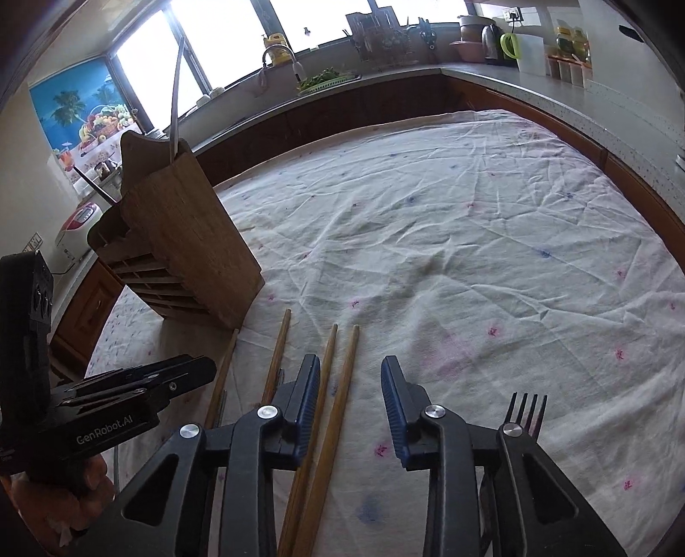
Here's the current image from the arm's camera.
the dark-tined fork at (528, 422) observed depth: 10 cm
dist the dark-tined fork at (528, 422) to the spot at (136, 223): 24 cm
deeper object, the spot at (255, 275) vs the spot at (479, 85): the spot at (479, 85)
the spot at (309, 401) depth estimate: 9 cm
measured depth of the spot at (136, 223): 11 cm
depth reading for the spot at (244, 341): 19 cm
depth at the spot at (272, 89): 123 cm
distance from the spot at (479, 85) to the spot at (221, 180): 127 cm
